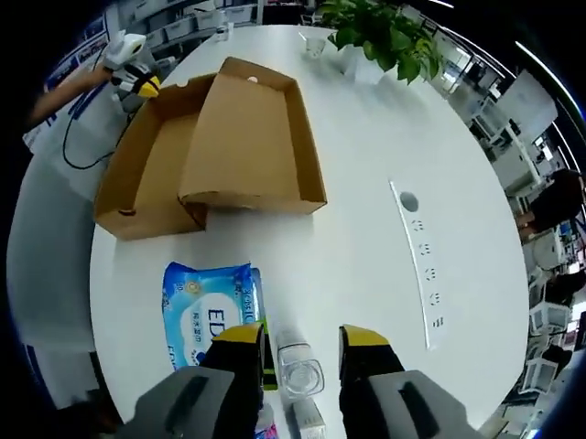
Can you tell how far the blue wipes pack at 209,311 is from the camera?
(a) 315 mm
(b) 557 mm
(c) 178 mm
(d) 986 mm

(c)

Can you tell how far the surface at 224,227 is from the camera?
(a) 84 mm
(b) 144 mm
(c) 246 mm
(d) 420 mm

(c)

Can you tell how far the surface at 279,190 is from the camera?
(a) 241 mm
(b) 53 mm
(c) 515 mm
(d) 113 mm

(a)

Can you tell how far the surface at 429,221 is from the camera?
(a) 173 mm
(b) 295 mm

(b)

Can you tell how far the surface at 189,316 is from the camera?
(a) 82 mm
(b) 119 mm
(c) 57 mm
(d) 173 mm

(d)

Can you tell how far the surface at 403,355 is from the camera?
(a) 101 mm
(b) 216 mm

(b)

